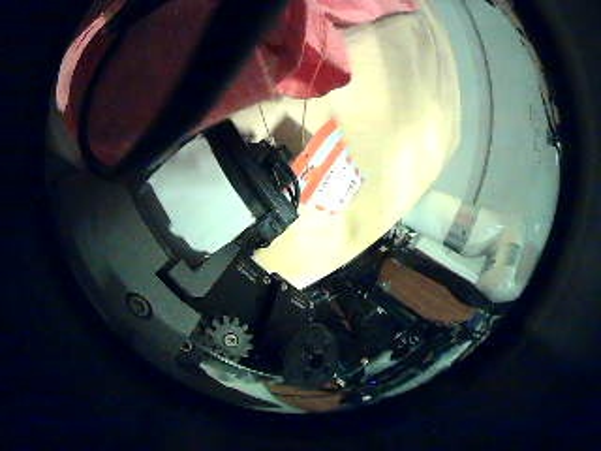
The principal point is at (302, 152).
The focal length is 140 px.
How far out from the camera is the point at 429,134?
0.175 m

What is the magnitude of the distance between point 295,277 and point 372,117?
177mm

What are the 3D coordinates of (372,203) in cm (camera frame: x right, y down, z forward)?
(7.6, 5.6, 14.0)

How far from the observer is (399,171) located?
15.0 centimetres

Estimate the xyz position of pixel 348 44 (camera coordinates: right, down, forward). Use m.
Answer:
(0.036, -0.086, 0.092)

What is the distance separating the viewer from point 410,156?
0.157 meters

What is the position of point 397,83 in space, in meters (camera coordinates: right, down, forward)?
(0.099, -0.072, 0.123)

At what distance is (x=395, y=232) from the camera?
27.1cm

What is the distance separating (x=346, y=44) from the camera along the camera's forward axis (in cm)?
9.2

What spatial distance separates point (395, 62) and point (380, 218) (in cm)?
18.3

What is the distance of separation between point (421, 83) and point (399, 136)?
9.7 cm

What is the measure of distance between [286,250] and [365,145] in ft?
0.373

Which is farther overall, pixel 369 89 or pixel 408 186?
pixel 408 186

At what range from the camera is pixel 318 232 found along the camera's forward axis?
0.380 ft

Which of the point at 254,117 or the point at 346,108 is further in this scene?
the point at 346,108

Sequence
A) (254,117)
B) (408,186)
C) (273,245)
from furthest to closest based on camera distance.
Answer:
(408,186) > (273,245) > (254,117)

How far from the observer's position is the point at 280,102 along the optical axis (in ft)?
0.270

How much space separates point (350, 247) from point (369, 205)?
0.057m

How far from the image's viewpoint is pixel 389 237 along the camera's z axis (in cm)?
26.8

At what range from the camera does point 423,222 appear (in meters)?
0.204

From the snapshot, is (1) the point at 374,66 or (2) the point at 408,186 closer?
(1) the point at 374,66

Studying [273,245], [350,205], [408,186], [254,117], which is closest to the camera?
[254,117]
